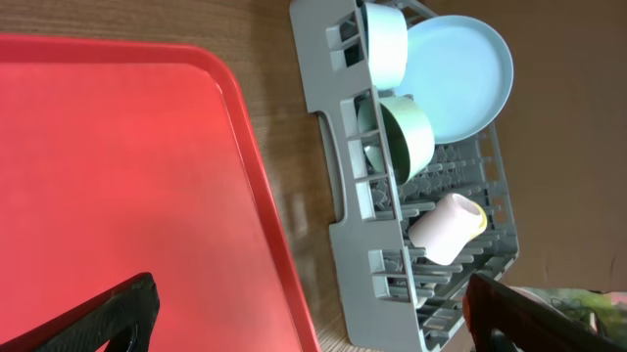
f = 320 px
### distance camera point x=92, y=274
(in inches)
9.1 in

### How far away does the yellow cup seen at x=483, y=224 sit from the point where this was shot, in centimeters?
44.5 cm

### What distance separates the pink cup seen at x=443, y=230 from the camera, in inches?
16.8 in

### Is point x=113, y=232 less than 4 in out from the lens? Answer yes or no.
no

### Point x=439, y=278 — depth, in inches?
17.2 in

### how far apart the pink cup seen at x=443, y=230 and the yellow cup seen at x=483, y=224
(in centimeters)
6.7 cm

